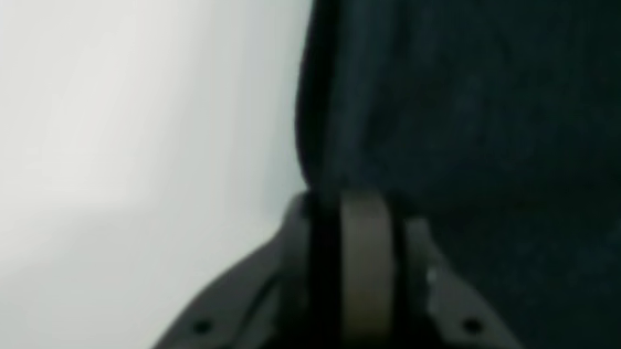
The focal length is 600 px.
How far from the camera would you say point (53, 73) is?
0.176 metres

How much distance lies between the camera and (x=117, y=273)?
154 millimetres

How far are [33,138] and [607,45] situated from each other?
154 mm

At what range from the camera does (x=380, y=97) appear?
0.502ft

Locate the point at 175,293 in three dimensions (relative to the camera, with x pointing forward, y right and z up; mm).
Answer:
(151, -34, -30)

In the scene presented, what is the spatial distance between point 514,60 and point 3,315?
146mm

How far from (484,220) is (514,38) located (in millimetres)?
50

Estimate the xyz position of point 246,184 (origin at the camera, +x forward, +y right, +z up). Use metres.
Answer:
(0.160, -0.016, -0.003)

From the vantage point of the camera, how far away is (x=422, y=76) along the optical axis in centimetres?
15.5

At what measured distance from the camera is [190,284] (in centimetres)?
15.2

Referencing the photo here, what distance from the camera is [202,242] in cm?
15.5

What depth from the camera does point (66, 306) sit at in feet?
0.500

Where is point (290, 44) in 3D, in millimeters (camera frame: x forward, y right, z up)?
(174, -5, 35)

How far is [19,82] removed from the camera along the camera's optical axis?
0.577 feet

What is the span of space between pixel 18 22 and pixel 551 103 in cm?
14.8

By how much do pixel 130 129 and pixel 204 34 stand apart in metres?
0.034

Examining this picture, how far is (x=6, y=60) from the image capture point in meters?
0.179

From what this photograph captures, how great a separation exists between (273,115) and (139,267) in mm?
53
